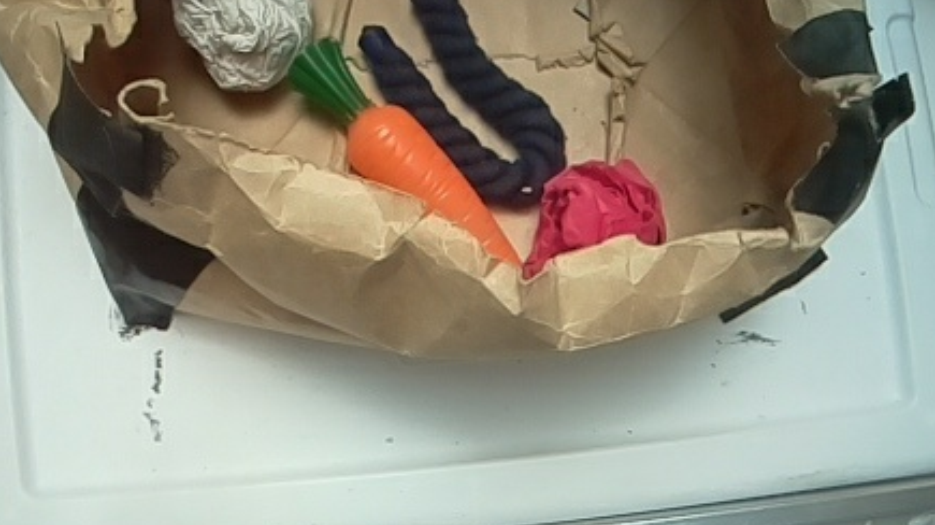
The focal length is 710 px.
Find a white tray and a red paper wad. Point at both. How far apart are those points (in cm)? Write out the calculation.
White tray: pixel (456, 437), depth ≈ 28.4 cm
Red paper wad: pixel (596, 214), depth ≈ 26.9 cm
Offset across the image ≈ 10.1 cm
Depth offset = 28.4 - 26.9 = 1.5 cm
Total distance = sqrt(offset across the image^2 + depth offset^2) = sqrt(10.1^2 + 1.5^2) = 10.2 cm
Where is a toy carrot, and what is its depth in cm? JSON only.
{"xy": [407, 149], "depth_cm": 26.3}
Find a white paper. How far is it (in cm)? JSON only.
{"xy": [243, 1], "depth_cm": 25.1}
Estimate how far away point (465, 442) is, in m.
0.283
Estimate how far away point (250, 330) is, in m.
0.287
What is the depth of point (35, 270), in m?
0.291
